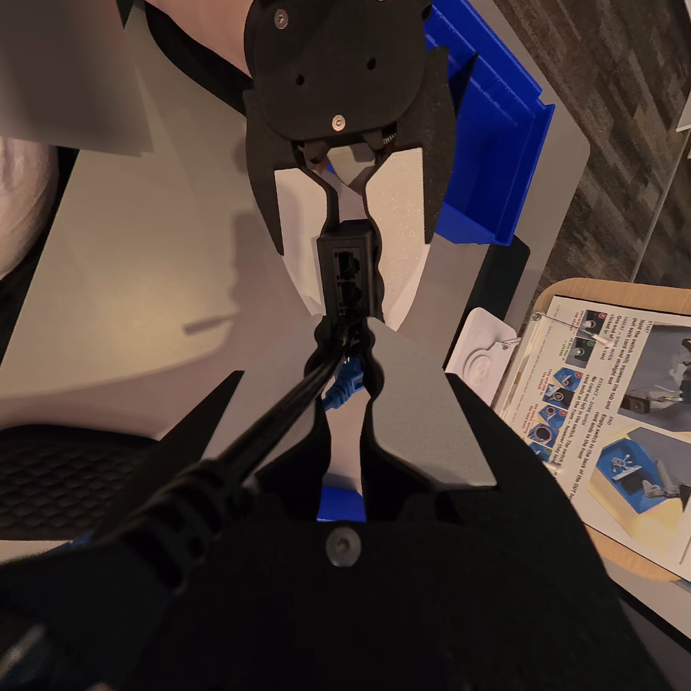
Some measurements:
[INFO] pixel column 668, row 17 observed depth: 190.9 cm
[INFO] farther item, pixel column 499, row 325 vs the small black plastic switch near column 349, row 275: Pixel column 499, row 325
[INFO] pixel column 534, row 71 depth value: 52.5 cm
[INFO] pixel column 669, row 446 distance from lens: 33.8 cm
[INFO] pixel column 366, row 260 distance from viewpoint: 13.5 cm
[INFO] lens-to-pixel column 225, row 143 distance: 34.2 cm
